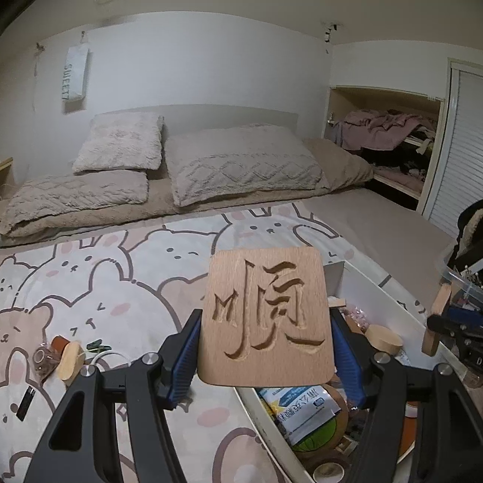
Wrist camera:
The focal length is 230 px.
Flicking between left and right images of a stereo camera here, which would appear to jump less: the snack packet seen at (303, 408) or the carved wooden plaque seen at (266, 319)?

the snack packet

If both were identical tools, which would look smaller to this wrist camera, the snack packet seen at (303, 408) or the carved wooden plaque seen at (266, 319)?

the snack packet

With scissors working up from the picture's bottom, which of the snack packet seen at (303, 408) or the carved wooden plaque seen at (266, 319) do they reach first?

the snack packet

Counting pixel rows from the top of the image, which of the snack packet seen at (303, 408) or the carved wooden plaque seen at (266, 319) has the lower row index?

the carved wooden plaque

